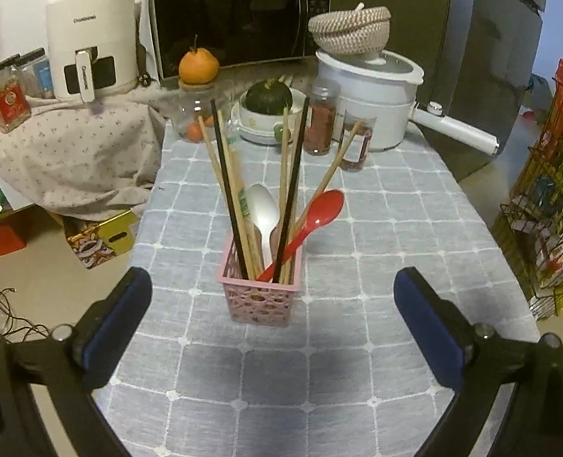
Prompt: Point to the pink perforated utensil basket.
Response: <260, 300>

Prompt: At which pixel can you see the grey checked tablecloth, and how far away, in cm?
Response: <332, 387>, 28 centimetres

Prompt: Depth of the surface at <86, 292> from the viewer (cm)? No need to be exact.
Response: 65

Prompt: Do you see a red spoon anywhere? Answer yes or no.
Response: Yes.

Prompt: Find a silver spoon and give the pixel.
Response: <263, 206>

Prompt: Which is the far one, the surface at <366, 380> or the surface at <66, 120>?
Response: surface at <66, 120>

